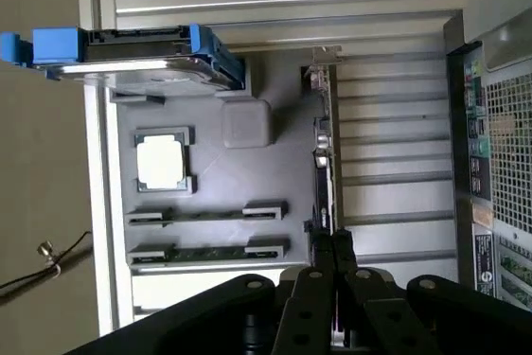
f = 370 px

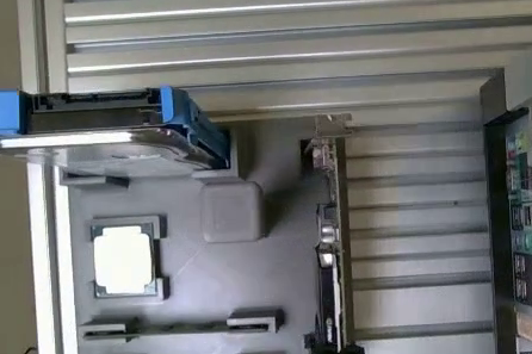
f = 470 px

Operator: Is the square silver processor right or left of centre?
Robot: left
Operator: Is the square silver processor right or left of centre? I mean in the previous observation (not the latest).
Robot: left
